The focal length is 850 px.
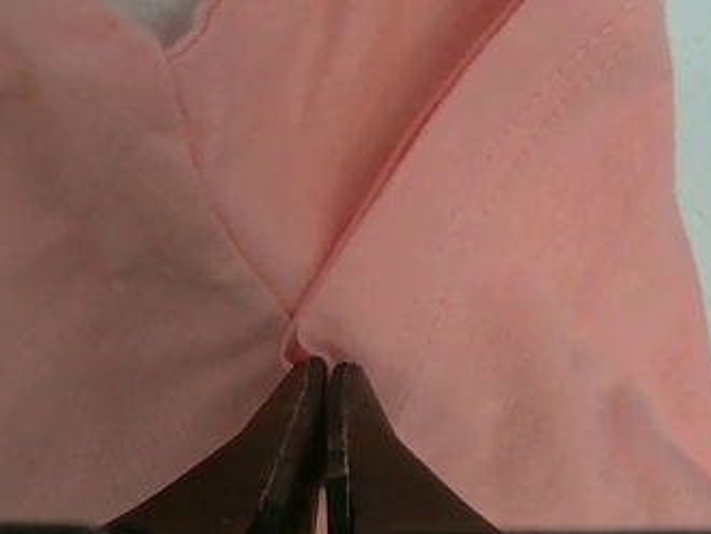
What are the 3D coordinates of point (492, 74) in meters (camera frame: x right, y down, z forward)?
(0.025, -0.035, 0.155)

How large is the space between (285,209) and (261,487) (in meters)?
0.066

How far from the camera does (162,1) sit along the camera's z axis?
134mm

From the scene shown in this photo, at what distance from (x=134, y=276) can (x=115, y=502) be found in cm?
4.1

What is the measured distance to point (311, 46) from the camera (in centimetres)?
14.3

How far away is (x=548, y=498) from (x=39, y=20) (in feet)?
0.436

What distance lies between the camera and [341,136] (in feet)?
0.489

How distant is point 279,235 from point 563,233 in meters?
0.059

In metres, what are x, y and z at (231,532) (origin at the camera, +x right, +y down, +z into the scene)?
(-0.011, 0.024, 0.075)

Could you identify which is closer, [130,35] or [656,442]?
[130,35]

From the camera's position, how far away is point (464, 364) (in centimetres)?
16.5

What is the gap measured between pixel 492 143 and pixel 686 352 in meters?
0.070

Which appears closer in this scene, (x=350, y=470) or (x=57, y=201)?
(x=350, y=470)

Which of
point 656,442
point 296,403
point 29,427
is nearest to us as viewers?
point 296,403

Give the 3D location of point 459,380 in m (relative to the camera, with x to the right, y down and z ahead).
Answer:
(0.020, 0.022, 0.165)

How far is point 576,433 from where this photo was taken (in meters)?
0.177

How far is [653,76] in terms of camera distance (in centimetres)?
16.8

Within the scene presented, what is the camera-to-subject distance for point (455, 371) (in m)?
0.165

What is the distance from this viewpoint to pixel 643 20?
16.4 cm

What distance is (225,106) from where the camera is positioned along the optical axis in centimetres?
13.9

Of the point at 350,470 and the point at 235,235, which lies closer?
the point at 350,470

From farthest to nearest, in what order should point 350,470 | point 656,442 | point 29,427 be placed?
point 656,442 > point 29,427 > point 350,470
